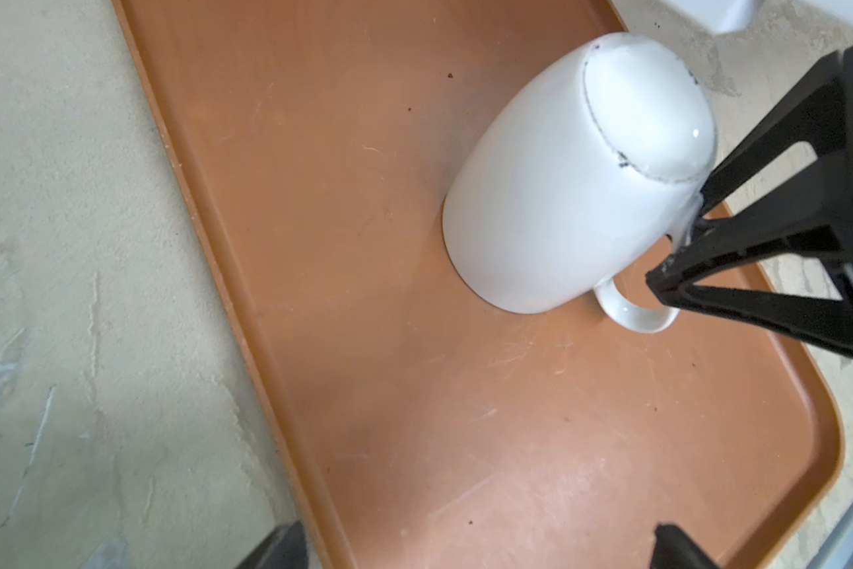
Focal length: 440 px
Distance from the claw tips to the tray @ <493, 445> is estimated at 0.104 metres.
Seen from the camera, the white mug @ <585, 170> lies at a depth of 0.139 metres.
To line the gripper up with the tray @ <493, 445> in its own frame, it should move 0.008 metres right and 0.069 metres down.
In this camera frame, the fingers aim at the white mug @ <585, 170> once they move up.
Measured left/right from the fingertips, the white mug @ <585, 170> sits 0.035 metres right.
